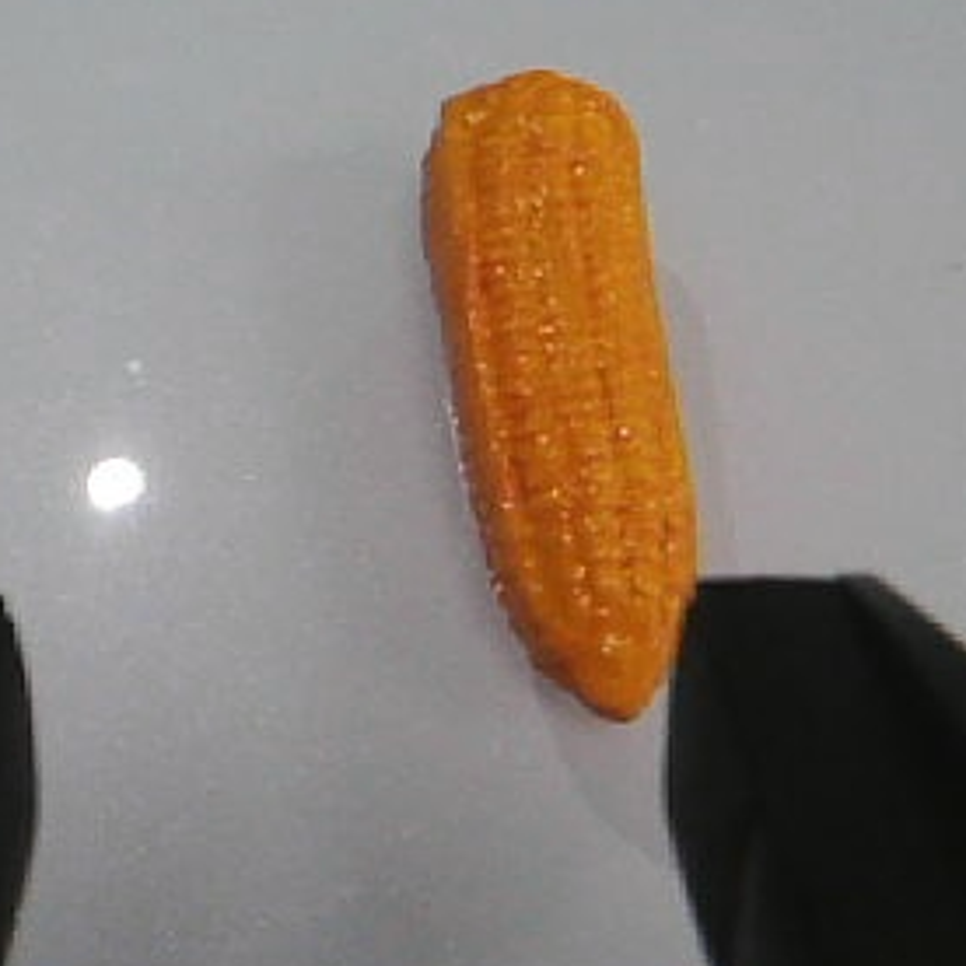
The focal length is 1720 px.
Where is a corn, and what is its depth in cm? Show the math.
Location: (540, 253)
Opposite edges: (457, 415), (671, 380)
Apparent size = sqrt((671 - 457)**2 + (415 - 380)**2) = 217 px
True size ~ 4.0 cm
Distance = focal length * true size / apparent size = 1720 * 4.0 / 217 = 31.7 cm
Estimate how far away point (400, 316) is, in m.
0.374
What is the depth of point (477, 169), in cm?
34.5
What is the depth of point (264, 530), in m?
0.345
